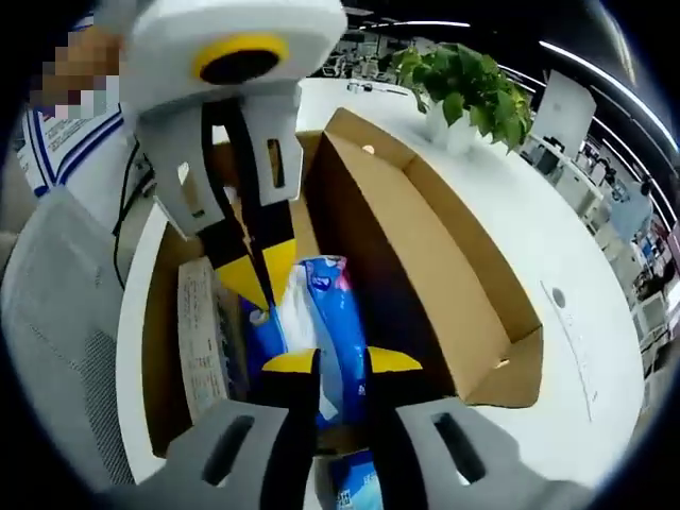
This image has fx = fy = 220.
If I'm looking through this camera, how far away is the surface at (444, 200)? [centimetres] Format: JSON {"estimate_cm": 26.8}
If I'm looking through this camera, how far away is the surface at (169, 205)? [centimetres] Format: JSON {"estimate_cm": 7.7}
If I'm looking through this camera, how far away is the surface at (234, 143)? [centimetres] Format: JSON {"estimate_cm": 9.9}
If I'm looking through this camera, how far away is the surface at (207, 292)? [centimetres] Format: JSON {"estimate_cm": 12.7}
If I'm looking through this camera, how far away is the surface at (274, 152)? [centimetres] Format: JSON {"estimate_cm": 10.3}
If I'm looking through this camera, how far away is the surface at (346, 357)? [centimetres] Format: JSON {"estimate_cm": 13.1}
